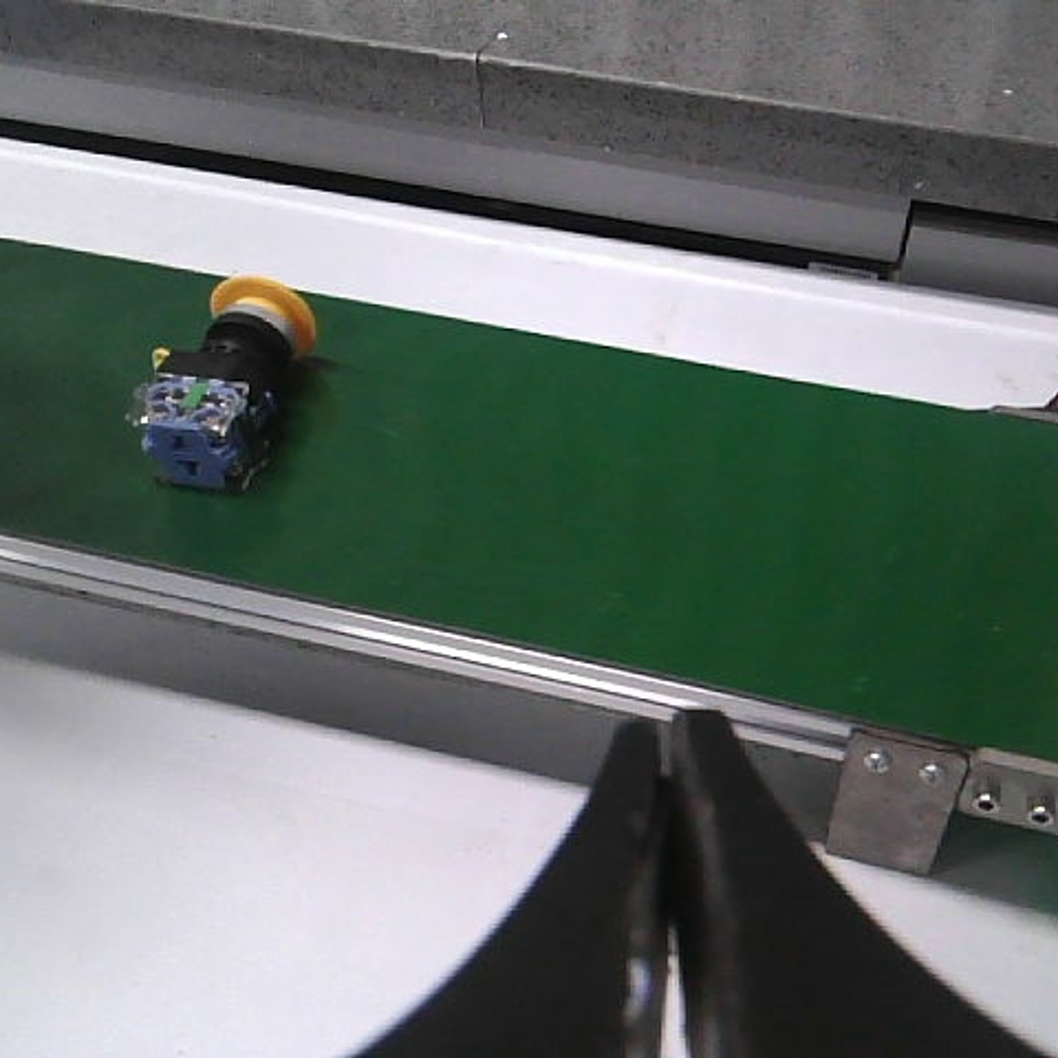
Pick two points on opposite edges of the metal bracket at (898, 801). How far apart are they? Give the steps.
Physical size ~ 3.4 cm
Edges: (837, 787), (951, 814)
Size in pixels = sqrt((951 - 837)**2 + (814 - 787)**2) = 117 px
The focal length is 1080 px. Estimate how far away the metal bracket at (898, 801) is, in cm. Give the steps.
Depth = focal length * physical size / size in pixels = 1080 * 3.4 / 117 = 31.4 cm
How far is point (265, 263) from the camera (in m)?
0.580
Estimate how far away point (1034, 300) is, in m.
0.578
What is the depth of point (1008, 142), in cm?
50.7
